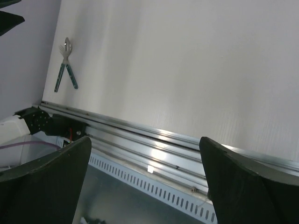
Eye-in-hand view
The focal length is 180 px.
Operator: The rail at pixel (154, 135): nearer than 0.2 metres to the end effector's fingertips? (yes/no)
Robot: no
